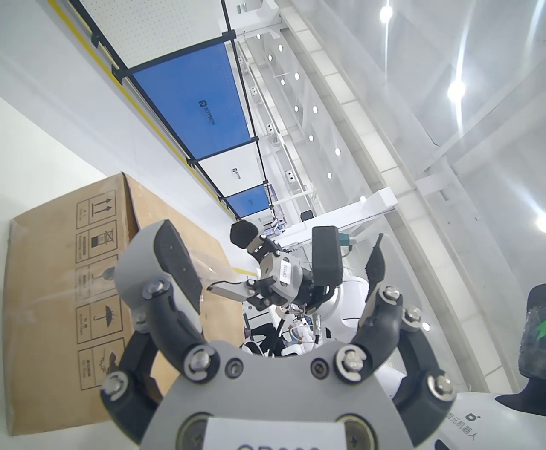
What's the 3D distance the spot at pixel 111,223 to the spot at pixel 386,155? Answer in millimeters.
Close to 5967mm.
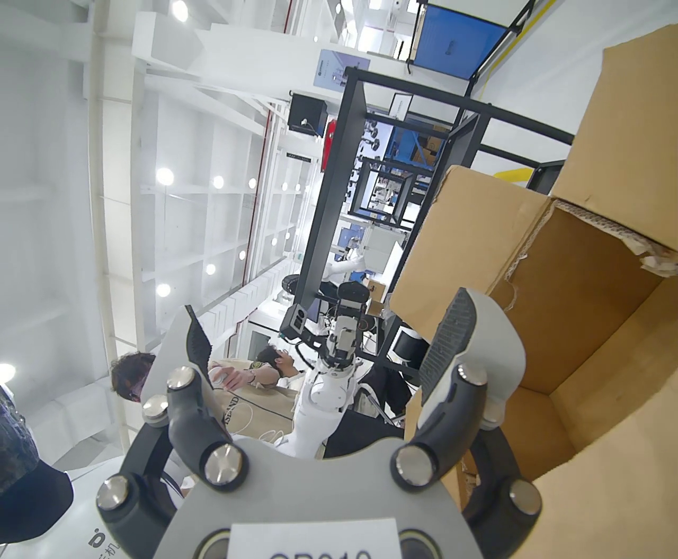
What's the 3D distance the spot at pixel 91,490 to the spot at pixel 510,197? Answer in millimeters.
Close to 691mm.
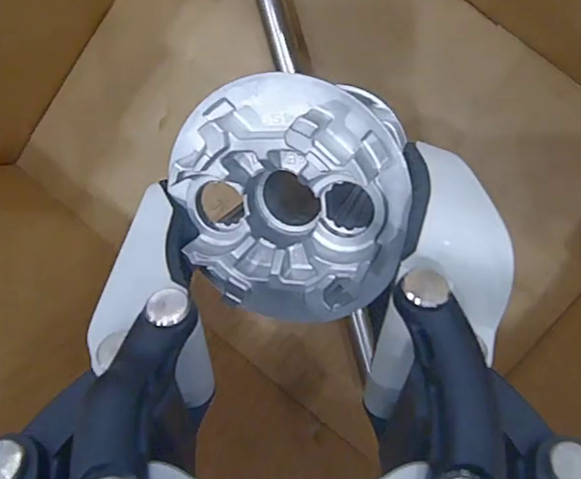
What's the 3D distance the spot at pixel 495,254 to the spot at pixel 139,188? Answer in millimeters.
Close to 224mm.
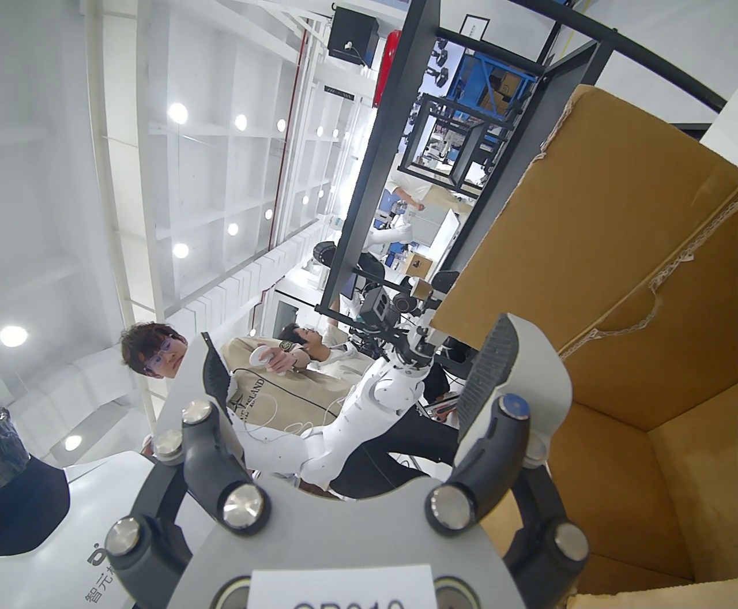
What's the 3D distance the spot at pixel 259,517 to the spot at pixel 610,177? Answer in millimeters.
Close to 288mm.
